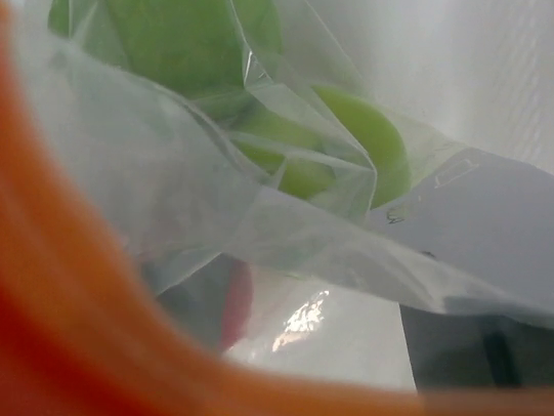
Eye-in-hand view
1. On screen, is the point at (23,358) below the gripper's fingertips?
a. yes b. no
a
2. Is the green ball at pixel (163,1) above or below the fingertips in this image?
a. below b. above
b
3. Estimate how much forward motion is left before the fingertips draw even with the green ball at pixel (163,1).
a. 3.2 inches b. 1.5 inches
a
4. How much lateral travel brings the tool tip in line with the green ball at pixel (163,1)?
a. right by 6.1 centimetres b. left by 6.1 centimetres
b
